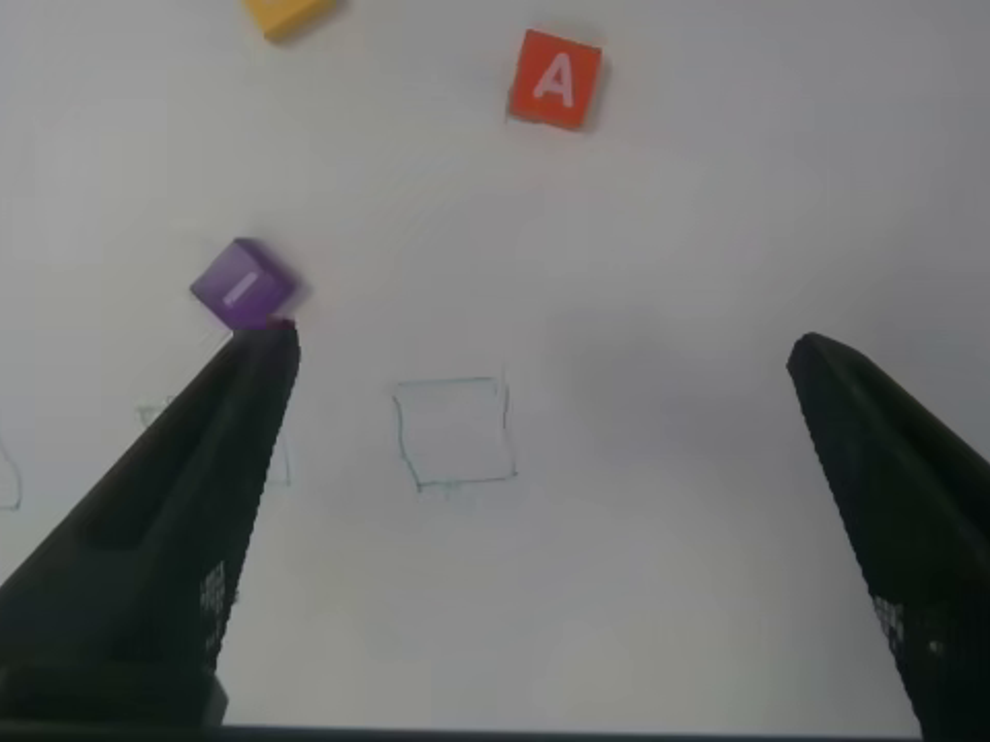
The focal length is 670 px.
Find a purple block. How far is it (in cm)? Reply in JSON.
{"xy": [246, 285], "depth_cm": 26.6}
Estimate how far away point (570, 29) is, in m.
0.27
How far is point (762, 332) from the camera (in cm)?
29.5
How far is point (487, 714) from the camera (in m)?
0.33
